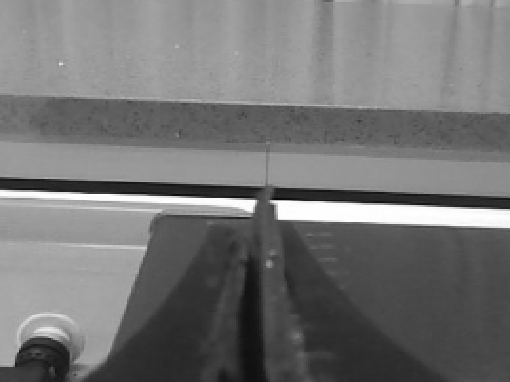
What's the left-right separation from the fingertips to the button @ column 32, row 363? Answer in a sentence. I'd say 10.9 centimetres to the left.
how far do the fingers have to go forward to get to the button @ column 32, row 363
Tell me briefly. 18.4 centimetres more.
